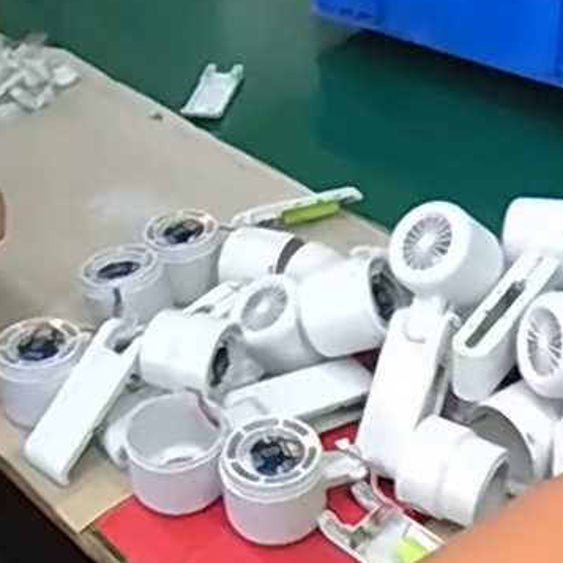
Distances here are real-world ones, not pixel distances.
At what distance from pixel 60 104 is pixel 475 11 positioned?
1.411 feet

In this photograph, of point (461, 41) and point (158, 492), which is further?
point (461, 41)

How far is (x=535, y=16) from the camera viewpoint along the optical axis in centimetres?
91.2

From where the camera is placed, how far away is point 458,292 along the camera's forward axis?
1.920ft

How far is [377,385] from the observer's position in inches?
23.19

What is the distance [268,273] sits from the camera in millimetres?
667

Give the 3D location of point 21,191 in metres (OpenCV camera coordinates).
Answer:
(-0.252, -0.087, 0.969)

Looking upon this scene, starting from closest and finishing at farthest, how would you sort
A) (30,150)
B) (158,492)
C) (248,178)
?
(158,492) → (248,178) → (30,150)

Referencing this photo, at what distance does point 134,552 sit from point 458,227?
0.877 ft

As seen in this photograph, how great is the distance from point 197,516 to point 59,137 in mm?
538

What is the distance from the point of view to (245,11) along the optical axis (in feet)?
6.188

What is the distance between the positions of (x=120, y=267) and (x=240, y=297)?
0.098 meters

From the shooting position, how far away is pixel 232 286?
26.64 inches

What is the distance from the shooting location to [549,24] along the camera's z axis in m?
0.907

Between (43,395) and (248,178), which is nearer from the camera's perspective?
(43,395)

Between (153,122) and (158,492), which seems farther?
(153,122)

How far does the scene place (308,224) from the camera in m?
0.806

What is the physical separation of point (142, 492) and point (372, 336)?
170mm

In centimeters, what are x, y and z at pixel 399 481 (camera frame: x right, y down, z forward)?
(6.6, 11.2, 54.2)

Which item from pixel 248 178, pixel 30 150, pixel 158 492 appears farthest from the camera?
pixel 30 150

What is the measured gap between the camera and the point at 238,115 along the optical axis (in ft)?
6.650

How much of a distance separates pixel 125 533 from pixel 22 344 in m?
0.146

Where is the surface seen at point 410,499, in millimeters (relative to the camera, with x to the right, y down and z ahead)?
(72, 121, 537)
